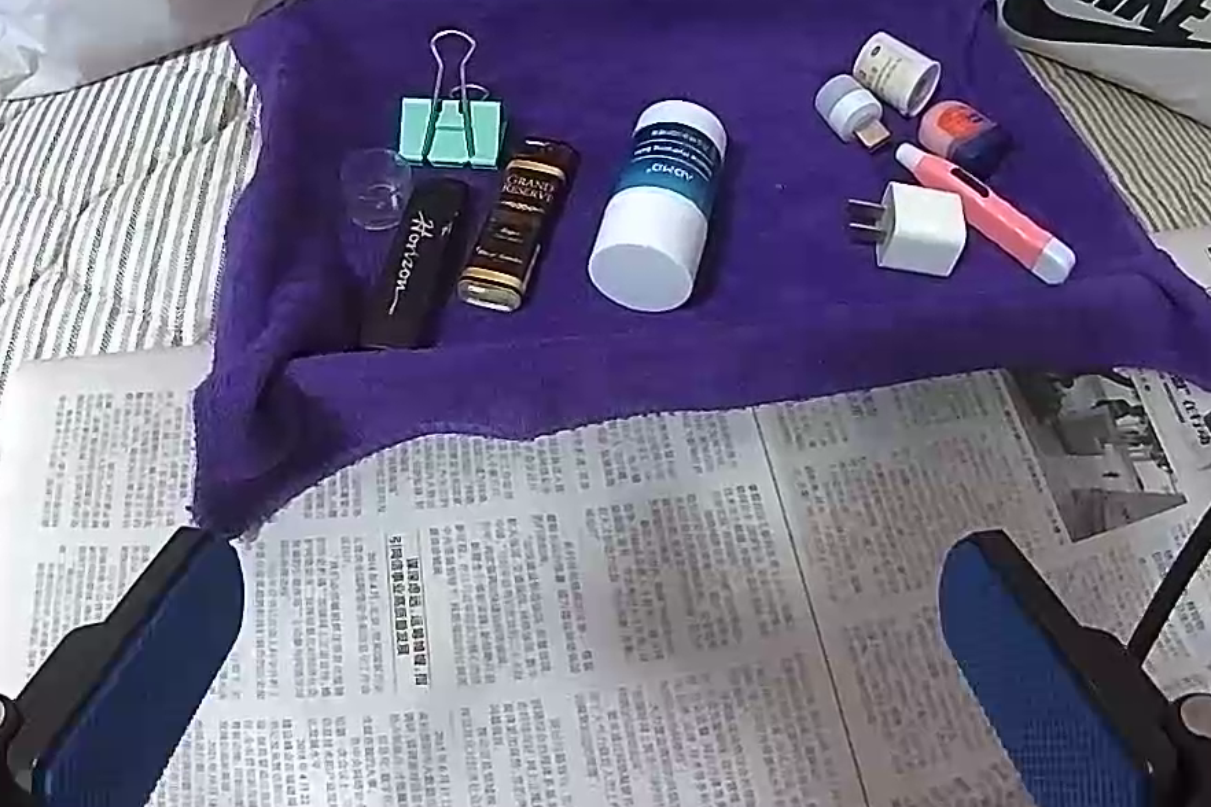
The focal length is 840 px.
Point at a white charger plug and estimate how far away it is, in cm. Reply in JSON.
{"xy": [921, 229], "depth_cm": 29.2}
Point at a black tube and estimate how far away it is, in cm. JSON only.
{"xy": [412, 261], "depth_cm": 29.4}
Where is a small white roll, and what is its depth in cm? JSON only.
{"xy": [894, 70], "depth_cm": 35.2}
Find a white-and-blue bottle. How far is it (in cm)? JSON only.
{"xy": [659, 205], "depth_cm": 28.0}
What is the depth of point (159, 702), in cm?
7.9
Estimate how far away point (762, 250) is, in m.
0.314
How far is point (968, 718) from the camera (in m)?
0.210
